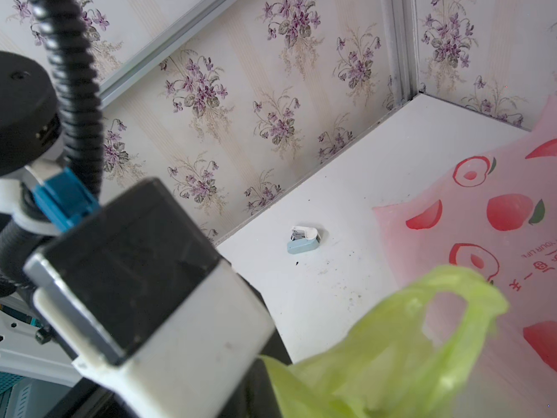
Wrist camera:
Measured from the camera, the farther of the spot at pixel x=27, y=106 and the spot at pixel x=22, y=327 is the spot at pixel x=22, y=327.
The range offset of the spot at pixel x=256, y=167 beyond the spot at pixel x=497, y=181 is 23.3cm.
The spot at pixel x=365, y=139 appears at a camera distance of 70.4cm.
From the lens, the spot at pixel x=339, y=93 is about 69.8cm away.
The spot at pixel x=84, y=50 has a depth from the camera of 6.8cm.
